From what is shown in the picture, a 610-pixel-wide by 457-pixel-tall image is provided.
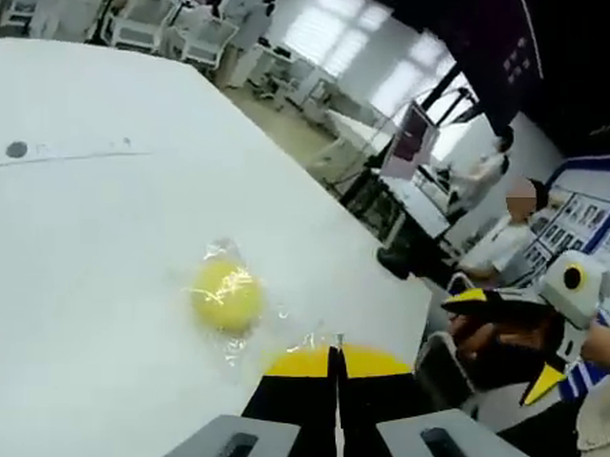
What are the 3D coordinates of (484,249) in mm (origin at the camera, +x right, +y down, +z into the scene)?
(1064, 139, 1468)

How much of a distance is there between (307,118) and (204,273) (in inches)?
182.19

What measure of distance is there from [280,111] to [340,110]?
963 millimetres

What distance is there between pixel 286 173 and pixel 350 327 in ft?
1.403

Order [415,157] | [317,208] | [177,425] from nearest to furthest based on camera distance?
[177,425], [317,208], [415,157]

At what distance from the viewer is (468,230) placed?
381.0 centimetres

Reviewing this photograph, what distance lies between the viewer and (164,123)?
0.540 meters

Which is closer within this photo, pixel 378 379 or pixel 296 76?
pixel 378 379

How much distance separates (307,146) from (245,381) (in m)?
3.603

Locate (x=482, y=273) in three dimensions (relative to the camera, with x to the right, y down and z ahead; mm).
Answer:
(1009, 276, 1412)

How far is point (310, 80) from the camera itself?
14.341 ft

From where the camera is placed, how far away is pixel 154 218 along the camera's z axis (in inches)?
14.07

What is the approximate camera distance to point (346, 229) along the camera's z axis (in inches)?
26.96

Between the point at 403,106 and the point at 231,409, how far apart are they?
4.664 m

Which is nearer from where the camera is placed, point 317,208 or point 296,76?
point 317,208

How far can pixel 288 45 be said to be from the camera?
175.20 inches

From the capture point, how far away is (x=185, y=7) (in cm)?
229.5

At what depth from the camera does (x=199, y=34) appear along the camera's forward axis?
7.423ft

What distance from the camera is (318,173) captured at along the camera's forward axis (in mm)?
3132

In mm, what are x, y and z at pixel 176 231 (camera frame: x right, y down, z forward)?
(-177, 6, 367)

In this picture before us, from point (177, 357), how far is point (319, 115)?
4.678m

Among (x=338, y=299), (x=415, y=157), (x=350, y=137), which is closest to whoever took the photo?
(x=338, y=299)
